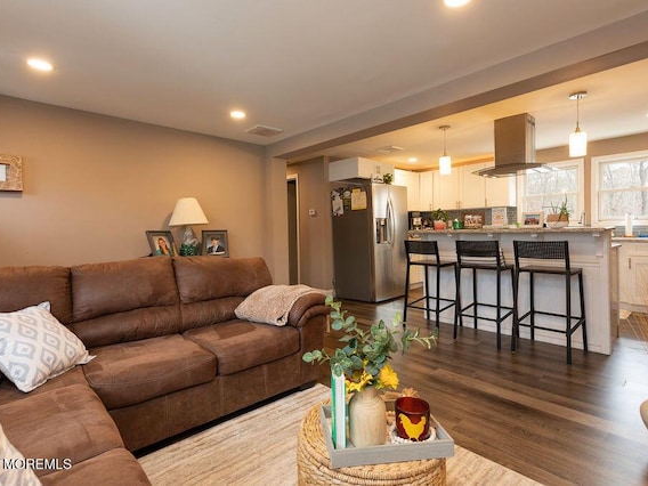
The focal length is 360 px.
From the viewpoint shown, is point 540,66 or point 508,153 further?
point 508,153

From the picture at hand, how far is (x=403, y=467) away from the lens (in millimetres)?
1136

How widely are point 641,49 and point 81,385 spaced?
357 centimetres

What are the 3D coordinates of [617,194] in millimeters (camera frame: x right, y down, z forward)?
(4224, -698, 5164)

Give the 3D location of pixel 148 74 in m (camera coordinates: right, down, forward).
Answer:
(-1.31, -1.26, 2.65)

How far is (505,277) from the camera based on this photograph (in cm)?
378

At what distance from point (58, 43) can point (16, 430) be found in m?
2.21

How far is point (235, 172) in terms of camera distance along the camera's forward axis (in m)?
4.55

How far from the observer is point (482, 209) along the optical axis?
6.29 meters

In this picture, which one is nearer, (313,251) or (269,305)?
(269,305)

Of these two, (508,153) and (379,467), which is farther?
(508,153)

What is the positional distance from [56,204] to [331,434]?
10.9ft

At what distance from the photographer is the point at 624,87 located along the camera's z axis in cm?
324

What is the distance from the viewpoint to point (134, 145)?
12.1 feet

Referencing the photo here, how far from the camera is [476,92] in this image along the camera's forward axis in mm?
2762

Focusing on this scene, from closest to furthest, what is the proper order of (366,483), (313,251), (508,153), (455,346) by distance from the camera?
1. (366,483)
2. (455,346)
3. (508,153)
4. (313,251)

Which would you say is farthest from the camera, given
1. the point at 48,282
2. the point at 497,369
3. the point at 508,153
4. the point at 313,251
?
the point at 313,251

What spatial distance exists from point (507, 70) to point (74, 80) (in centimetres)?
325

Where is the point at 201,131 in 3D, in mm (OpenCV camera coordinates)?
(-1436, -1300, 4146)

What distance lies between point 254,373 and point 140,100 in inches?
101

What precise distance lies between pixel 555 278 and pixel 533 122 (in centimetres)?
184

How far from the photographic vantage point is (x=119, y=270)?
8.24 feet

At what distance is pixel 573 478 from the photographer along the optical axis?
5.34ft
